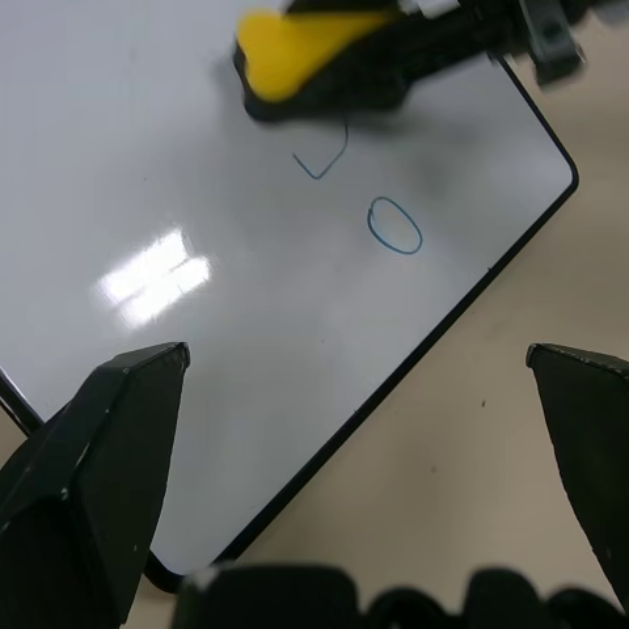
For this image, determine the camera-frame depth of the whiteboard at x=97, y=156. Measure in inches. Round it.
Roughly 6 in.
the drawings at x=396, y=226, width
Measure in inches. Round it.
Roughly 1 in.
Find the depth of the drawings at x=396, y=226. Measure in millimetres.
Roughly 214 mm.
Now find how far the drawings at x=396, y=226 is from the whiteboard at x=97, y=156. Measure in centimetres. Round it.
Roughly 11 cm.
